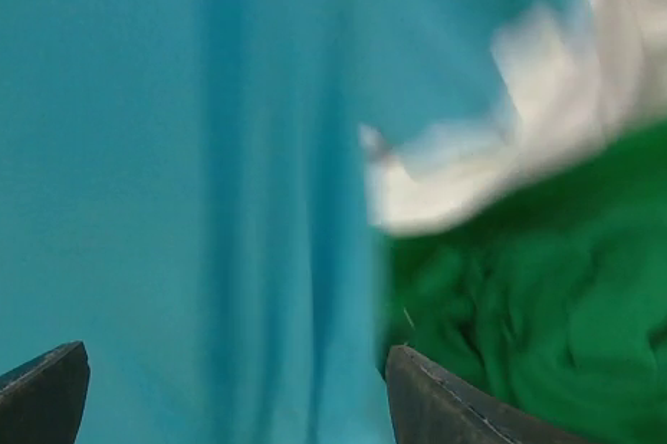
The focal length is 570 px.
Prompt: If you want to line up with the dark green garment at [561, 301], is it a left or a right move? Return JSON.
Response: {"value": "right"}

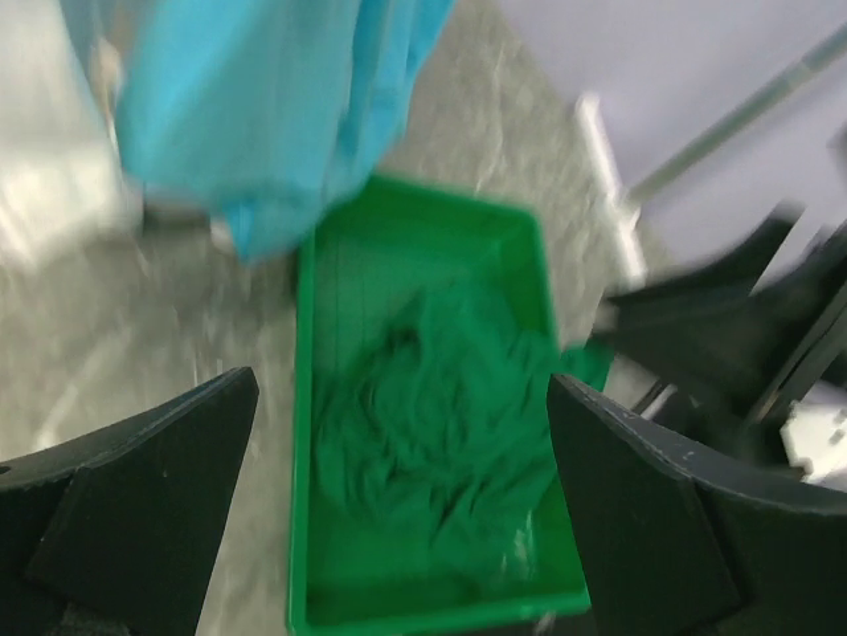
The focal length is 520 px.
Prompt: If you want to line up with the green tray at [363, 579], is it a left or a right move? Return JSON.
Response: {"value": "left"}

